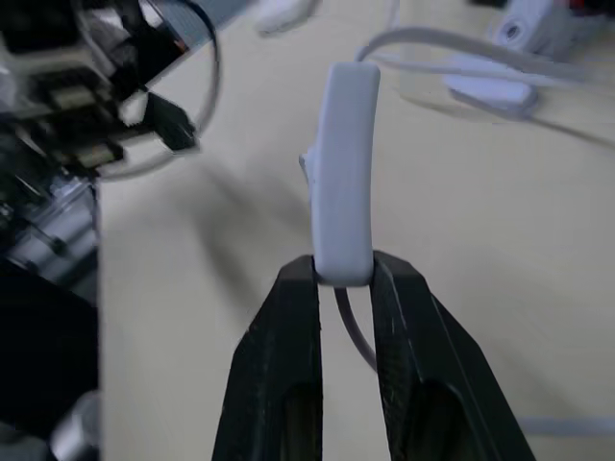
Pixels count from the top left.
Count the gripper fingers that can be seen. There are two gripper fingers.
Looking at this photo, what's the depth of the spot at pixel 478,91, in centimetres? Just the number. 26.3
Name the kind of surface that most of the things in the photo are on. A pale tabletop
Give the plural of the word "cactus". Cacti (or cactuses)
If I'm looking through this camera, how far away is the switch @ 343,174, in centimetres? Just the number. 9.0
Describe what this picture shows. A dark two-fingered gripper holds a small white oblong object with a cord above a pale tabletop, with blurry white items and dark clutter in the background.
